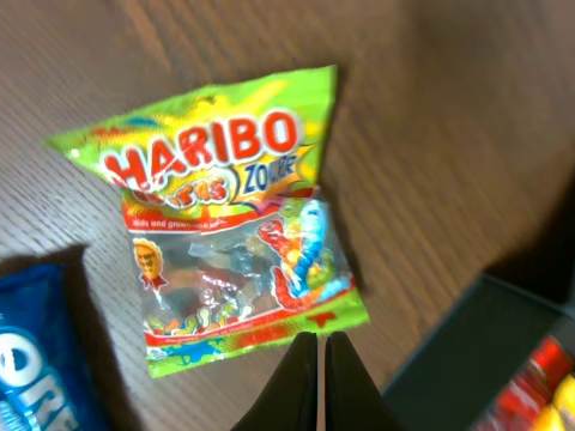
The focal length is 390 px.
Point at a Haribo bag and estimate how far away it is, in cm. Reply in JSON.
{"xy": [209, 156], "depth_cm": 21.4}
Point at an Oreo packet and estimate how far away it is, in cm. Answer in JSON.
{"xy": [6, 315], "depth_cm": 19.6}
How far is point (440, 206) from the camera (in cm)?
27.6
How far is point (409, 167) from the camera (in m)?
0.27
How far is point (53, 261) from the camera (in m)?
0.23
